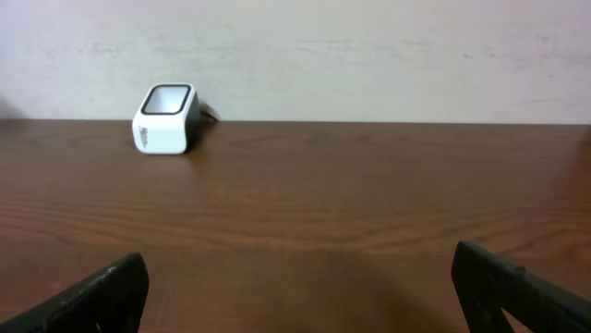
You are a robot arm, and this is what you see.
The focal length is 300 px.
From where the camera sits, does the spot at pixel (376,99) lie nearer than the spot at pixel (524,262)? no
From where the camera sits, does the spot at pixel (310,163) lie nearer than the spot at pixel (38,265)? no
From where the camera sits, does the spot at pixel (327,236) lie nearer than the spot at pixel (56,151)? yes
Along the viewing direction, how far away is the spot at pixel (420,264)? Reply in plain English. Approximately 30.0 centimeters.
